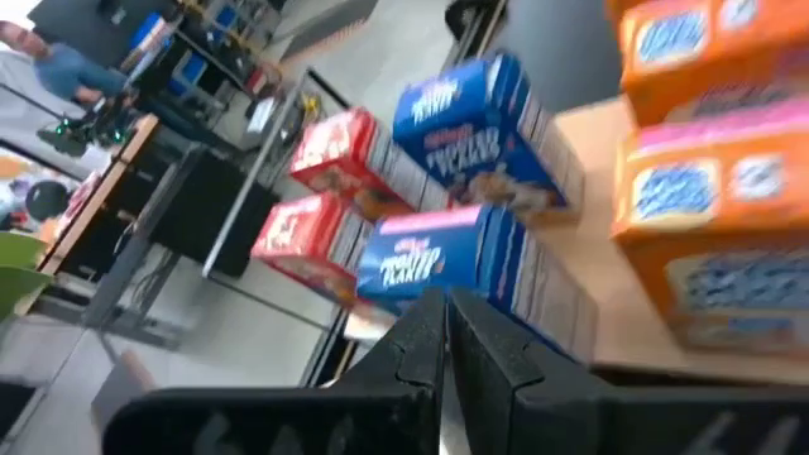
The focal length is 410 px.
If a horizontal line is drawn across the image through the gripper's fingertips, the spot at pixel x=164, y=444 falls below it.
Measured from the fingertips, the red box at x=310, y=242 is 0.15 metres away.
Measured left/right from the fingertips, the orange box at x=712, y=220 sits 0.07 metres to the right.
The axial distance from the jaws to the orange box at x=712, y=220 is 0.01 metres.
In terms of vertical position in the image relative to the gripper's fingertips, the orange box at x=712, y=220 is further up.
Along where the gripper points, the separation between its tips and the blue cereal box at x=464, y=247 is 0.05 metres.
